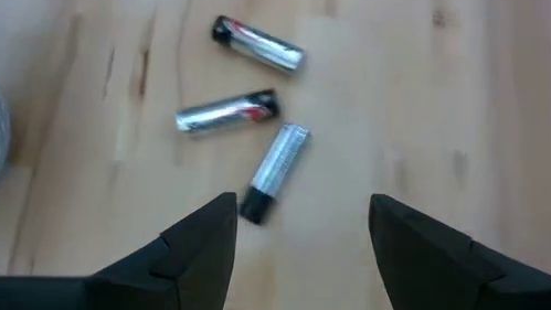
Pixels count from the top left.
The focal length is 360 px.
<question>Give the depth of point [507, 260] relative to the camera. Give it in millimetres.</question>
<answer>Looks like 66 mm.</answer>
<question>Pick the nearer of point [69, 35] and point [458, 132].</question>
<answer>That would be point [458, 132].</answer>
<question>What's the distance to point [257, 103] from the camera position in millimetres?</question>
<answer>Maybe 174 mm.</answer>
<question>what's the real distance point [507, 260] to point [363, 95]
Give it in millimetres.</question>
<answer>Roughly 125 mm in a straight line.</answer>
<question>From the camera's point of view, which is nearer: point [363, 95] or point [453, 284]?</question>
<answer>I'd say point [453, 284].</answer>
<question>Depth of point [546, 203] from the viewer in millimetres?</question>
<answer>Maybe 159 mm.</answer>
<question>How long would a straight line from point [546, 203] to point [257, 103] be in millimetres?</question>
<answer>I get 139 mm.</answer>
